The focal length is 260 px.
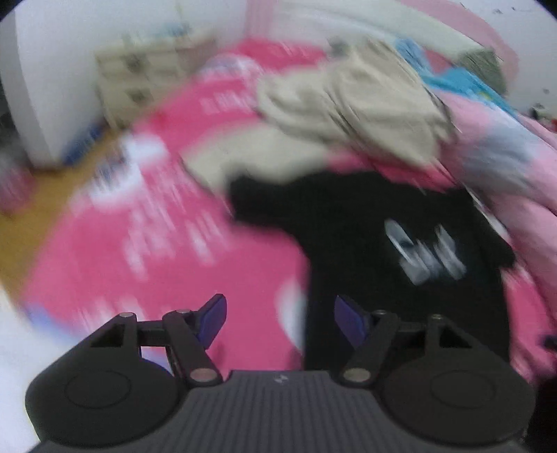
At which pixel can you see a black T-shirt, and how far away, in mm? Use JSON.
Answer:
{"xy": [400, 216], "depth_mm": 421}

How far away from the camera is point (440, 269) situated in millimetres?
366

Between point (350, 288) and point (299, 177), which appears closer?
point (350, 288)

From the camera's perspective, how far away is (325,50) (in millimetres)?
985

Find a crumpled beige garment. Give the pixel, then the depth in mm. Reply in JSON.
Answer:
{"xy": [351, 104], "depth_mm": 465}

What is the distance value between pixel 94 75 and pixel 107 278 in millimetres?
1436

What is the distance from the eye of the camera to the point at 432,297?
0.34 meters

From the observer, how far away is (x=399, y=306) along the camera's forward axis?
322 millimetres

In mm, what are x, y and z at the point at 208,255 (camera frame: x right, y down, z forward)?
(-101, 17, 327)

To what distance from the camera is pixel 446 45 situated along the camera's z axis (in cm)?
81.4

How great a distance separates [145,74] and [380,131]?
3.467 feet

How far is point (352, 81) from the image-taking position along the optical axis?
48.3cm

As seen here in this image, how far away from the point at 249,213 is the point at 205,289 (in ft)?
0.43

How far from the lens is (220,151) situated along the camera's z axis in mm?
410

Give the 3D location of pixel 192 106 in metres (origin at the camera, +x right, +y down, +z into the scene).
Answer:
(-0.228, -0.330, 0.545)

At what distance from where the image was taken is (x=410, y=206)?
0.44m

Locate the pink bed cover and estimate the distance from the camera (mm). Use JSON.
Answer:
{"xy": [146, 223], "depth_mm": 336}

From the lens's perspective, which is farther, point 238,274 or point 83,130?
point 83,130

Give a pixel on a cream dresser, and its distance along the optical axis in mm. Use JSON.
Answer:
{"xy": [139, 76], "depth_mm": 877}

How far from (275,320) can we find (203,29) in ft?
4.58
